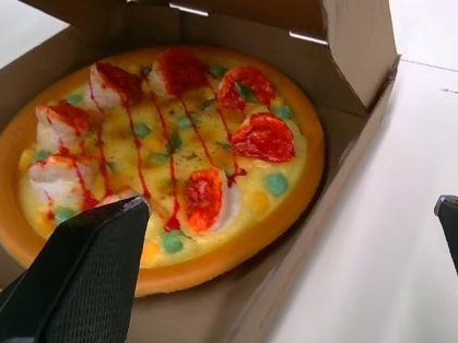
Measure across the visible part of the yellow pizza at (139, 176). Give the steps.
Physical size: about 15.7 cm
Edge pixels: (4, 244), (303, 95)
Size in pixels = sqrt((303 - 4)^2 + (244 - 95)^2) = 334 px
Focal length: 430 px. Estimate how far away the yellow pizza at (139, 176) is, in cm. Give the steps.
Distance from the camera = focal length * physical size / size in pixels = 430 * 15.7 / 334 = 20.2 cm
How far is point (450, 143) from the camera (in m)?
0.225
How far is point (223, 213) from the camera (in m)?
0.178
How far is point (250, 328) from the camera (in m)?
0.153
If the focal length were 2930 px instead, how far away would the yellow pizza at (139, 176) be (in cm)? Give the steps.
Distance from the camera = focal length * physical size / size in pixels = 2930 * 15.7 / 334 = 137.7 cm
